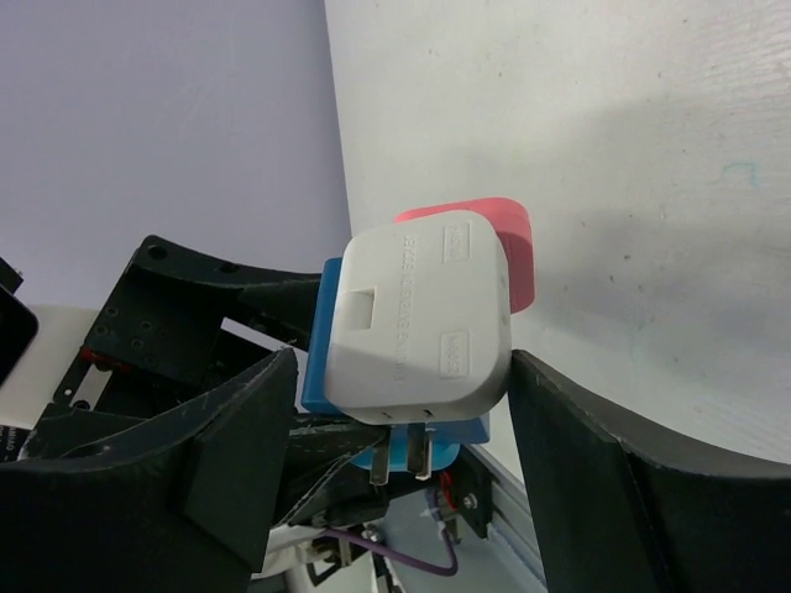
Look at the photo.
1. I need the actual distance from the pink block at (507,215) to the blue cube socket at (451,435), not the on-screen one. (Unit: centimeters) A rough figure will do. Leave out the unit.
8
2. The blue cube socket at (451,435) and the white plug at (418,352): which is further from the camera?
blue cube socket
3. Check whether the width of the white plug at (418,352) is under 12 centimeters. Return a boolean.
true
